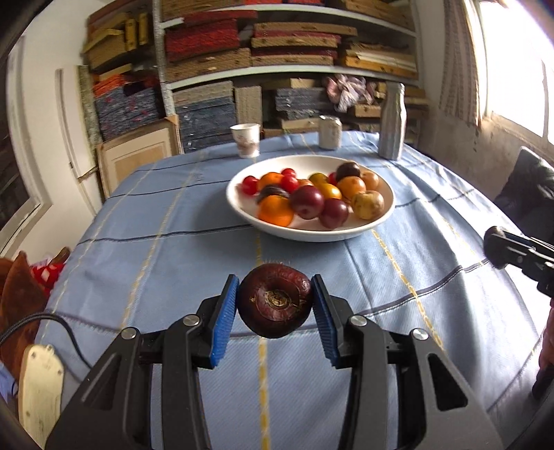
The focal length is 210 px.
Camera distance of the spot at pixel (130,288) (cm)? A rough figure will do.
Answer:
Approx. 22 cm
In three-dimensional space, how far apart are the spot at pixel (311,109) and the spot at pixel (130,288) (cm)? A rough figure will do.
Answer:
Approx. 141 cm
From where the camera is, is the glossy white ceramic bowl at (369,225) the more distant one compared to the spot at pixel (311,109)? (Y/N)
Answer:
N
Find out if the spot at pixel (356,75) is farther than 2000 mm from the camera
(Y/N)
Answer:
N
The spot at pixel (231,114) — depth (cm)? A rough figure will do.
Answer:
Approx. 122 cm
